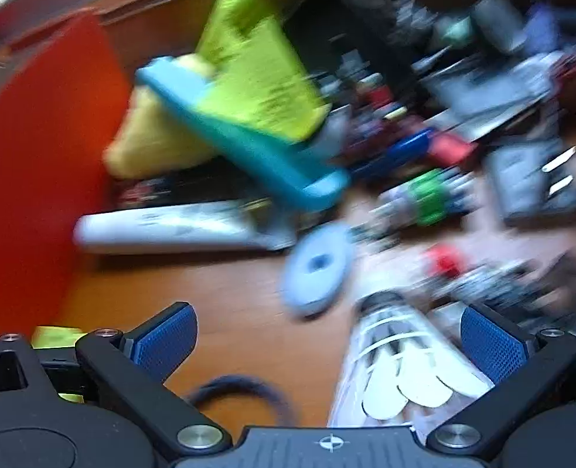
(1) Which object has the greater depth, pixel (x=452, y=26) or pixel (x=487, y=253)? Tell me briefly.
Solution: Pixel (x=452, y=26) is farther.
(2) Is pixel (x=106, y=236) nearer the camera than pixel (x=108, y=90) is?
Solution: Yes
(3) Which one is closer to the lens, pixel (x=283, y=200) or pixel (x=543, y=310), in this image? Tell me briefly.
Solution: Pixel (x=543, y=310), I think.
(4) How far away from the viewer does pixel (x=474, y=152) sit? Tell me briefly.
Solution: 8.7 in from the camera.
